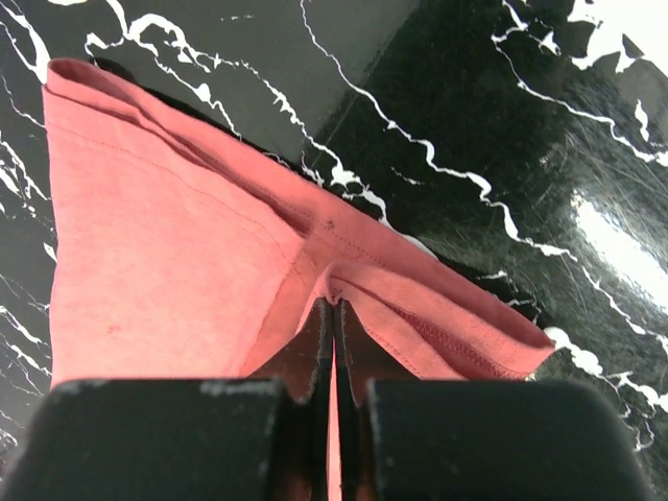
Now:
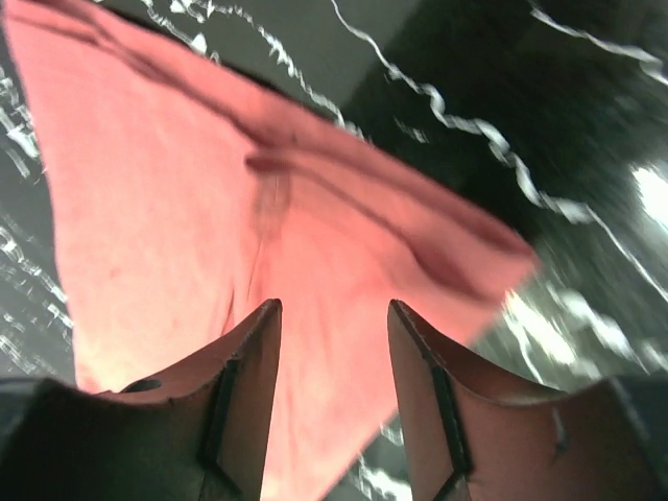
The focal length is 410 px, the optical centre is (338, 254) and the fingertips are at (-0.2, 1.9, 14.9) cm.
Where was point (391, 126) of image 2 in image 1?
[388, 173]
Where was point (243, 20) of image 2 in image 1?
[250, 72]
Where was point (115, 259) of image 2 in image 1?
[117, 316]
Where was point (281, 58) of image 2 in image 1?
[284, 108]
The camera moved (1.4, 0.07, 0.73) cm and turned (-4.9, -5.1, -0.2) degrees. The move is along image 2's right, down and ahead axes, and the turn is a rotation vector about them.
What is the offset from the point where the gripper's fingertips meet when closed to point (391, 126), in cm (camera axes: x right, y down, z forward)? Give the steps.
Match in image 1: (388, 173)
Lens distortion: small
Without the rotation = (388, 173) rotated by (4.9, 5.1, 0.2) degrees = (427, 135)
Shift in x = 427 - 391 = 36 px
Pixels from centre = 427 - 338 = 89 px
Depth = (focal length × move right - pixels from centre × move ahead) / shift = (410 × 1.4 - 89 × 0.73) / 36 = (574 - 64.97) / 36 = 509.03 / 36 = 14.1 cm
Right of the camera = (x - centre x) × depth / focal length = (391 - 338) × 14.1 / 410 = 1.8 cm
Down from the camera = (y - centre y) × depth / focal length = (126 - 254) × 14.1 / 410 = -4.4 cm
From the fingertips = (right, down, depth) - fingertips = (1.8, -4.4, 14.1) - (-0.2, 1.9, 14.9) = (2.0, -6.3, -0.8) cm
Would closing now pinch that exact spot? no
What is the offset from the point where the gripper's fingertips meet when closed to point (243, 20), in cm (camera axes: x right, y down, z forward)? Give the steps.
Match in image 1: (250, 72)
Lens distortion: small
Without the rotation = (250, 72) rotated by (4.9, 5.1, 0.2) degrees = (285, 31)
Shift in x = 285 - 243 = 42 px
Pixels from centre = 285 - 338 = -53 px
Depth = (focal length × move right - pixels from centre × move ahead) / shift = (410 × 1.4 - (-53) × 0.73) / 42 = (574 - (-38.69)) / 42 = 612.69 / 42 = 14.6 cm
Right of the camera ≈ -3.4 cm
Down from the camera ≈ -8.5 cm
From the fingertips = (right, down, depth) - fingertips = (-3.4, -8.5, 14.6) - (-0.2, 1.9, 14.9) = (-3.2, -10.4, -0.3) cm
Would closing now pinch that exact spot? no
